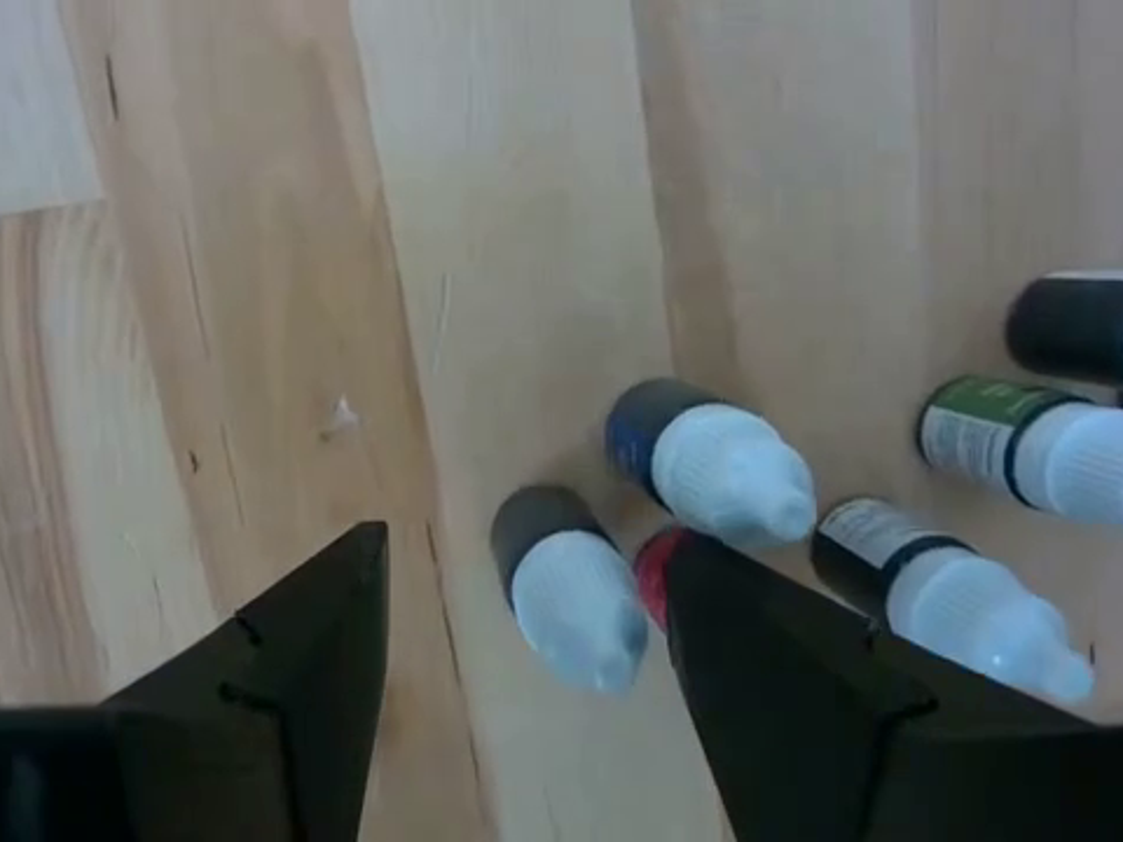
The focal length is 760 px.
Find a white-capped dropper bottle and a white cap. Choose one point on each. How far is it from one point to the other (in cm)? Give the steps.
White-capped dropper bottle: pixel (1072, 454), depth ≈ 10.6 cm
White cap: pixel (733, 482), depth ≈ 9.6 cm
Gap in the image plane ≈ 5.2 cm
Depth gap = 10.6 - 9.6 = 1.0 cm
Total distance = sqrt(gap in the image plane^2 + depth gap^2) = sqrt(5.2^2 + 1.0^2) = 5.3 cm
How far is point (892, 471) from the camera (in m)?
0.138
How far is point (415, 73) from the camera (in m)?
0.116
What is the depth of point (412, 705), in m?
0.140
